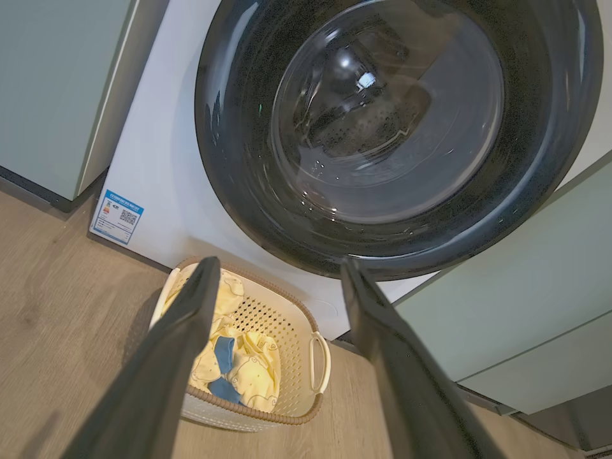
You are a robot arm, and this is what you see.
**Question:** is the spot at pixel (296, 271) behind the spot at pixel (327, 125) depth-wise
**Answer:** Yes

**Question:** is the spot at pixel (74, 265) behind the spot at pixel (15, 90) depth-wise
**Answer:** Yes

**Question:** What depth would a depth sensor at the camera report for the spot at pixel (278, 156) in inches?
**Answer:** Around 17.9 inches

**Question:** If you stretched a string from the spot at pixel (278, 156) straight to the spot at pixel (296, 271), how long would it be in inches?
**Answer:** Around 9.9 inches

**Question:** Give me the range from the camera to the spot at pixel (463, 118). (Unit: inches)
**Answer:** Around 16.4 inches

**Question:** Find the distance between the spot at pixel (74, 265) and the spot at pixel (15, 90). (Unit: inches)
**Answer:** Around 11.9 inches

